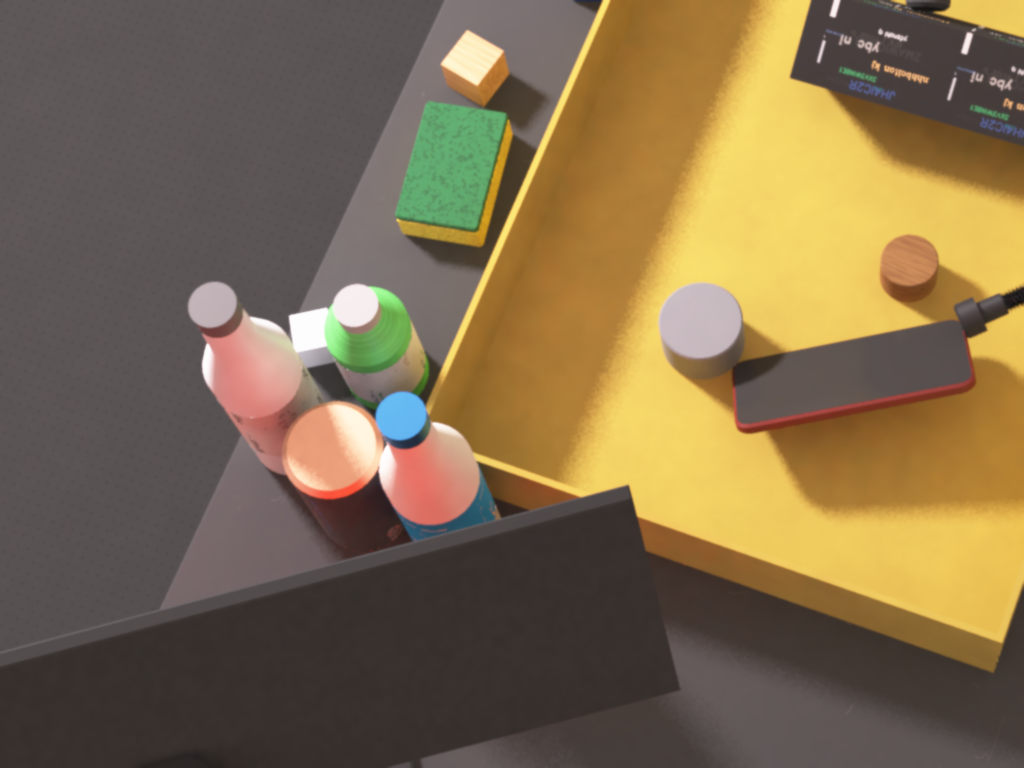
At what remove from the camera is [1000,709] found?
1.446m

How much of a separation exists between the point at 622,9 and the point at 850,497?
0.394m

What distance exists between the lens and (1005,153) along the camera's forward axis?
158.4 cm

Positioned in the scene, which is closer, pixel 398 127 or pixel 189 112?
pixel 398 127

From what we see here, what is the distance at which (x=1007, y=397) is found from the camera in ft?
4.982

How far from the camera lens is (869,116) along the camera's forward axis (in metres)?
1.608

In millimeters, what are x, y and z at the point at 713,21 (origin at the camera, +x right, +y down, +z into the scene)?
(148, -266, 1652)

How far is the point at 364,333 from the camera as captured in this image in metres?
1.485

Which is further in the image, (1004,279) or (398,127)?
(398,127)

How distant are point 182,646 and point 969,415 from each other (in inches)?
26.21

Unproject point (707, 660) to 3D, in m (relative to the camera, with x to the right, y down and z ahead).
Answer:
(0.129, 0.182, 1.482)

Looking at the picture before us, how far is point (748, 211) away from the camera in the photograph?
62.71 inches

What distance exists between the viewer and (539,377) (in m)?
1.567

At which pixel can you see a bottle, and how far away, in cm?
(375, 344), 149.1 cm

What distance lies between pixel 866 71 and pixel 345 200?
1.134 meters

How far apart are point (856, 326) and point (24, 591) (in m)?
1.228

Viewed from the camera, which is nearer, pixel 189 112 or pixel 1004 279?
pixel 1004 279

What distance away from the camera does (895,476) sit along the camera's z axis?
150.8 cm
